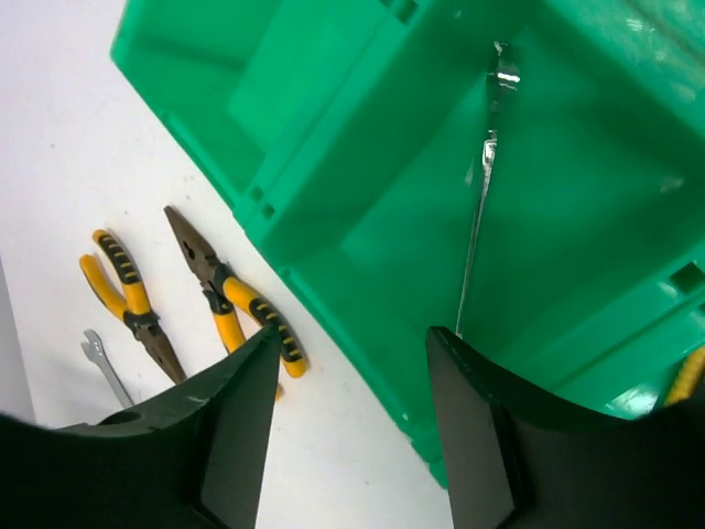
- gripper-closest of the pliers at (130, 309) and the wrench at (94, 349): the pliers
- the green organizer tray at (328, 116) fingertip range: 79 millimetres
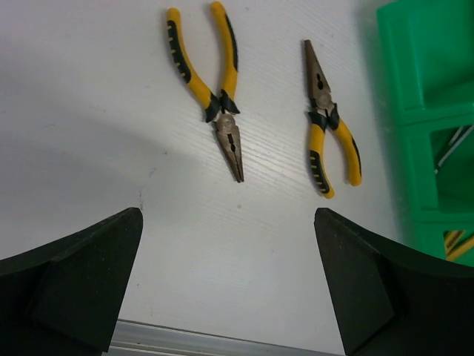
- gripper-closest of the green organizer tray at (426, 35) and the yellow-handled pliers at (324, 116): the yellow-handled pliers
